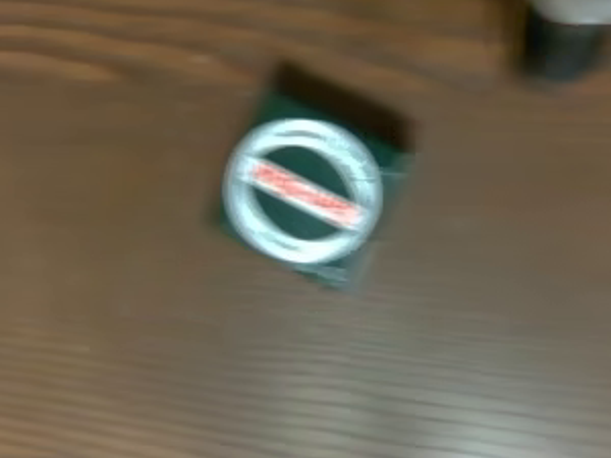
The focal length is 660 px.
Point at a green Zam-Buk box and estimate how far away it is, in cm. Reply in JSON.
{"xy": [320, 155], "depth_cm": 25.3}
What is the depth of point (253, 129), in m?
0.282
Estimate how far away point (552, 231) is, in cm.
27.7
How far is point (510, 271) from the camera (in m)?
0.283
